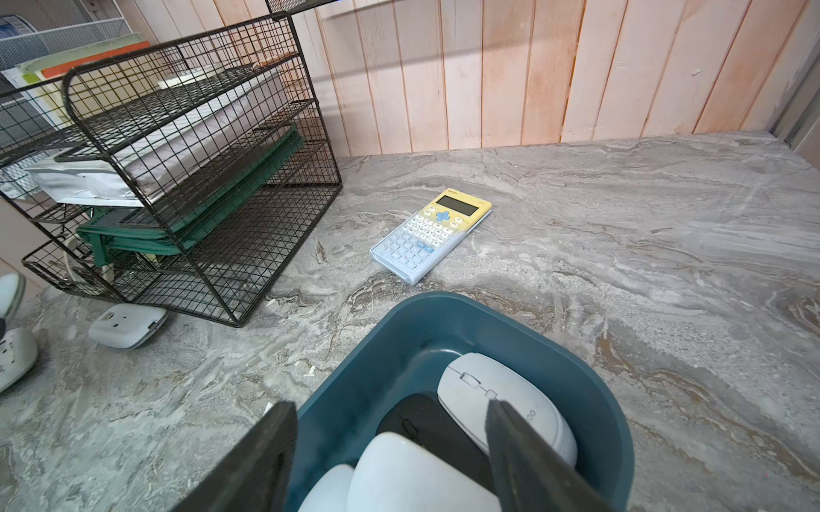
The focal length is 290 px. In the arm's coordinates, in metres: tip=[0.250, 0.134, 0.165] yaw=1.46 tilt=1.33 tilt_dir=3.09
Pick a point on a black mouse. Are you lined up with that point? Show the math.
Black mouse: at (415, 421)
Where the gripper would land if lowered straight down: (436, 497)
Offset right in the image: about -0.014 m
Offset up in the image: about 0.048 m
Image right, in the arm's axes = (cos(yaw), sin(yaw)) = (cos(1.46), sin(1.46)) = (0.111, 0.994)
Image up, in the arm's axes = (-sin(yaw), cos(yaw)) = (-0.994, 0.111)
Move = offset right * image right + offset up * image up = -0.014 * (0.111, 0.994) + 0.048 * (-0.994, 0.111) = (-0.049, -0.009) m
Target = tip + move = (0.250, 0.134) + (-0.049, -0.009) = (0.201, 0.125) m
Distance to move = sqrt((-0.049)^2 + (-0.009)^2) = 0.050 m
Lined up (within 0.02 m)? 0.050 >= 0.02, so no
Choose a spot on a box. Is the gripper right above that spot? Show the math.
Box: at (356, 368)
Where the gripper would land if lowered straight down: (436, 497)
Offset right in the image: about -0.053 m
Offset up in the image: about 0.074 m
Image right, in the arm's axes = (cos(yaw), sin(yaw)) = (cos(1.46), sin(1.46)) = (0.111, 0.994)
Image up, in the arm's axes = (-sin(yaw), cos(yaw)) = (-0.994, 0.111)
Move = offset right * image right + offset up * image up = -0.053 * (0.111, 0.994) + 0.074 * (-0.994, 0.111) = (-0.079, -0.044) m
Target = tip + move = (0.250, 0.134) + (-0.079, -0.044) = (0.171, 0.090) m
Distance to move = sqrt((-0.079)^2 + (-0.044)^2) = 0.090 m
Lined up (within 0.02 m)? 0.090 >= 0.02, so no
